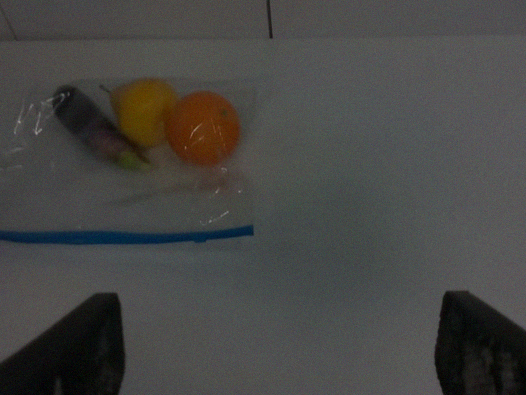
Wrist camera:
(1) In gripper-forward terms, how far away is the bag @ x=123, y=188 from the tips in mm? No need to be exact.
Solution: 389
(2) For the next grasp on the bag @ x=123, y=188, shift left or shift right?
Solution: left
